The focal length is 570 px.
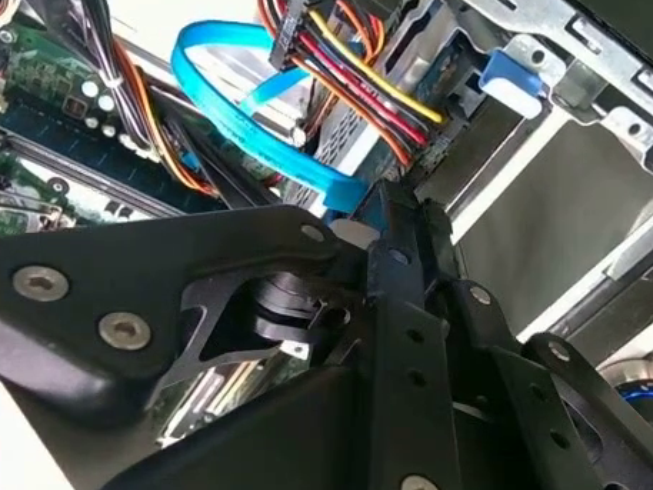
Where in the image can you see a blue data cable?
[247,106]

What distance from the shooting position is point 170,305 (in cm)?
8.0

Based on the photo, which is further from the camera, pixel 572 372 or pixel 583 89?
pixel 583 89

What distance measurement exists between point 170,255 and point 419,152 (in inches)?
3.59

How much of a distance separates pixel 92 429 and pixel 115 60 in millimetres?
196

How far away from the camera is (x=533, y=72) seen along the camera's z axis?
0.464ft

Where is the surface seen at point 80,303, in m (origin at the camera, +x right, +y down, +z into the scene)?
(-0.031, 0.007, 0.073)

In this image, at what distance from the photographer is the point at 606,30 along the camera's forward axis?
0.124 m

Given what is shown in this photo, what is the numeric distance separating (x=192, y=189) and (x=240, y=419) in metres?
0.256

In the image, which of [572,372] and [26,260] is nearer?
[26,260]

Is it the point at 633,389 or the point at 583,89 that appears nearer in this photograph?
the point at 583,89

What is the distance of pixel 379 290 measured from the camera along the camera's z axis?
0.338ft

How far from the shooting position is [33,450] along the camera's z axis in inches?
2.60

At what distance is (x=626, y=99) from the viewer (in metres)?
0.144

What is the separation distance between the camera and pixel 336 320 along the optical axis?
0.358 ft

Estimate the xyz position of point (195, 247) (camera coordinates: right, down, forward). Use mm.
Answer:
(-21, 0, 92)

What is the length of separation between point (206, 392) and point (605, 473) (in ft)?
0.875

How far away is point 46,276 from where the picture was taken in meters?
0.074
